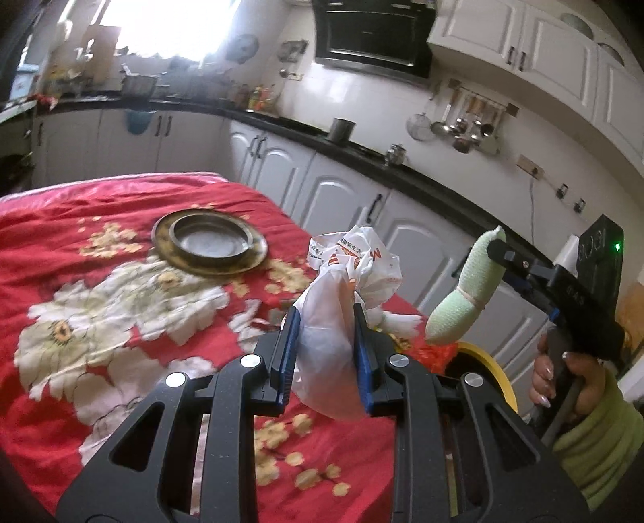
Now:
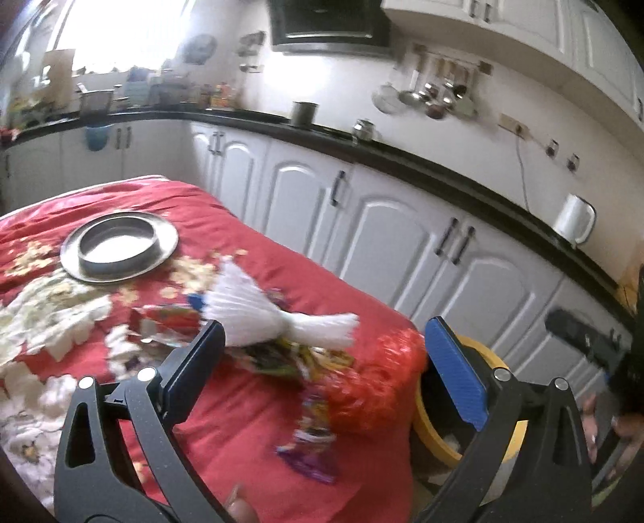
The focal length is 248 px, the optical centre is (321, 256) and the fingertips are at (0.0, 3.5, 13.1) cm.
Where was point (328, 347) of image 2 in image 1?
[401, 336]
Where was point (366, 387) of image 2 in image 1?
[428, 360]
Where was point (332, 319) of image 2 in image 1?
[406, 317]
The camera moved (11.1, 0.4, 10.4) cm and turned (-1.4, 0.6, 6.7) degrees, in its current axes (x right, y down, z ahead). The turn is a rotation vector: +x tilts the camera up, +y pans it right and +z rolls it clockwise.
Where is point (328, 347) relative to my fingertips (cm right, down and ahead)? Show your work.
Same point in image 1: (401, 336)
Lens distortion: too large to triangulate
Depth by eye ~ 20.5 cm
Right of the camera ~ 0.6 cm
Down from the camera ~ 7.9 cm
Offset = (right, down, depth) - fingertips = (0.6, 7.9, 20.5) - (0.0, 3.5, 13.1) = (0.6, 4.4, 7.4) cm
Between the fingers? no
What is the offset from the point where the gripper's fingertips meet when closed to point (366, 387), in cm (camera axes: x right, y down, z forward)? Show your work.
Same point in image 1: (428, 360)
Lens distortion: too large to triangulate
Depth by eye ~ 17.5 cm
Right of the camera ~ 3.5 cm
Down from the camera ~ 10.5 cm
Offset = (right, down, depth) - fingertips = (3.5, 10.5, 17.5) - (0.0, 3.5, 13.1) = (3.5, 7.0, 4.4) cm
Between the fingers? no
